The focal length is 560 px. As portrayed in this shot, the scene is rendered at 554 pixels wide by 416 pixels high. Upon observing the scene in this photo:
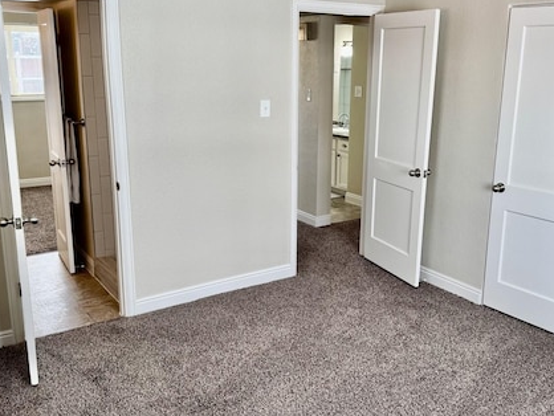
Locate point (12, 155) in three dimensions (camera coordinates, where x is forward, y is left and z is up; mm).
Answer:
(2840, 1302, 260)

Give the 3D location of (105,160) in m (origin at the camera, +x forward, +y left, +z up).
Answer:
(4.68, 1.41, 0.39)

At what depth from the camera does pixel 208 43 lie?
3.71 metres

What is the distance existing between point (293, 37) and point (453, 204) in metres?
1.69

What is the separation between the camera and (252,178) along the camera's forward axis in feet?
13.6

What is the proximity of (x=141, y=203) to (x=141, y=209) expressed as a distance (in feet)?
0.15

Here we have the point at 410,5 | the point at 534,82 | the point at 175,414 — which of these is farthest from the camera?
the point at 410,5

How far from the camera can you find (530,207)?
11.5ft

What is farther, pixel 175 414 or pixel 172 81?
pixel 172 81

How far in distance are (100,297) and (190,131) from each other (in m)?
1.42

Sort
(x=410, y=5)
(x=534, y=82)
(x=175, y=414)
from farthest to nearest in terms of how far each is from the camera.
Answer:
(x=410, y=5)
(x=534, y=82)
(x=175, y=414)

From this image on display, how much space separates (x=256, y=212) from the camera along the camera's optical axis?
4.22 m

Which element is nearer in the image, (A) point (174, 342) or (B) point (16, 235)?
(B) point (16, 235)

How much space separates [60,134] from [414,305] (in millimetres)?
3081

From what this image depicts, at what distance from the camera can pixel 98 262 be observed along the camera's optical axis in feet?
15.2

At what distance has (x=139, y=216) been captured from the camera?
3.74m

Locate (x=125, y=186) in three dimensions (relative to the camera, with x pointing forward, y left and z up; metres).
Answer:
(3.65, 0.97, 0.14)

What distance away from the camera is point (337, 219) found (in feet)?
20.0

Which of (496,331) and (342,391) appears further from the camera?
(496,331)

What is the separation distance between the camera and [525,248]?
3.59 meters

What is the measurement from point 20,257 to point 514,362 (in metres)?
2.79

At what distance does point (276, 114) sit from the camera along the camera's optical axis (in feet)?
13.5

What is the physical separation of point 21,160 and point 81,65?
366 cm
